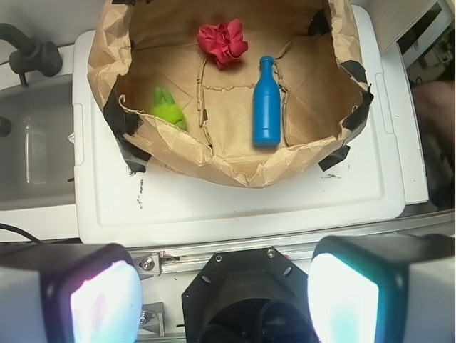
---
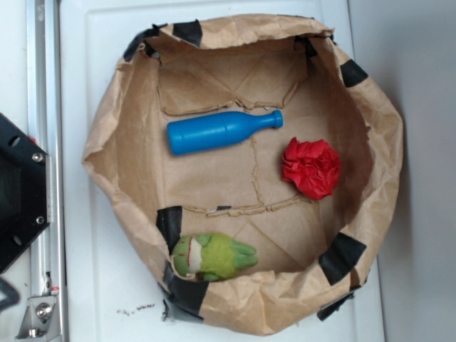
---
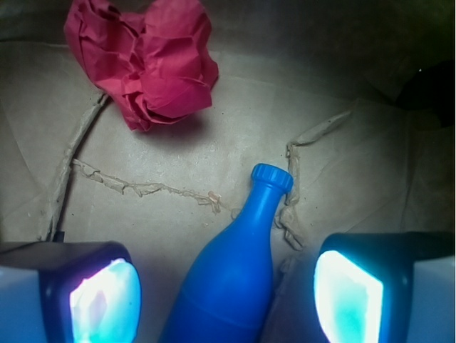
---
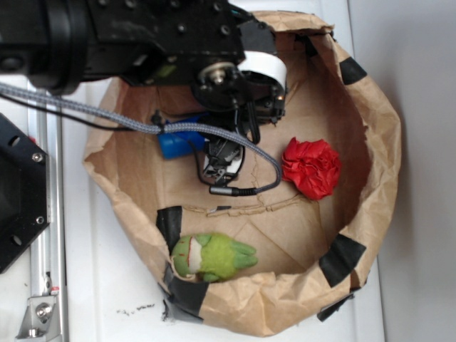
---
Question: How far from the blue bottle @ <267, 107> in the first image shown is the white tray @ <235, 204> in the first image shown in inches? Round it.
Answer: In the real scene, the white tray @ <235, 204> in the first image shown and the blue bottle @ <267, 107> in the first image shown are separated by 5 inches, point to point.

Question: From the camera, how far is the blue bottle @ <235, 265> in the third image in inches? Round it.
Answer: The z-distance from the camera to the blue bottle @ <235, 265> in the third image is 3 inches.

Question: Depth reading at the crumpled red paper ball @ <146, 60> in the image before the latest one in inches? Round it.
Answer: The camera sees the crumpled red paper ball @ <146, 60> in the image before the latest one at a depth of 3 inches.

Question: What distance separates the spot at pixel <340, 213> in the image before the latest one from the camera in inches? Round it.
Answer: The distance between the lens and the spot at pixel <340, 213> in the image before the latest one is 4 inches.

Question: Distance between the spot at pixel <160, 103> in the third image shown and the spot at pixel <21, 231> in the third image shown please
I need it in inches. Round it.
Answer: The 3D distance between the spot at pixel <160, 103> in the third image shown and the spot at pixel <21, 231> in the third image shown comes to 4 inches.

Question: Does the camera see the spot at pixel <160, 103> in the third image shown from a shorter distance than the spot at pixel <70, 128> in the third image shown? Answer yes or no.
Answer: Yes

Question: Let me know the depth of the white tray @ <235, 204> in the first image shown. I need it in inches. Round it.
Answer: Looking through the camera, the white tray @ <235, 204> in the first image shown is about 11 inches away.

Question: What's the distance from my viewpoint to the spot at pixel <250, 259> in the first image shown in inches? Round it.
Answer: The spot at pixel <250, 259> in the first image shown appears at a camera distance of 11 inches.

